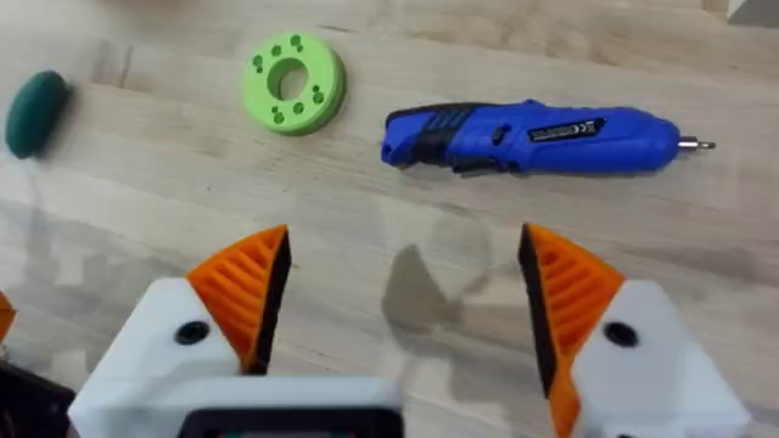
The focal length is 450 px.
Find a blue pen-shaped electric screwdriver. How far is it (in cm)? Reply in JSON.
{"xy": [534, 138], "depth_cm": 30.3}
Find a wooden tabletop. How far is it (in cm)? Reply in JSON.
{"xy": [145, 183], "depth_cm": 42.5}
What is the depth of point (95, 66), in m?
0.455
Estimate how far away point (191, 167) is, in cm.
41.5
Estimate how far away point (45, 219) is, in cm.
44.9
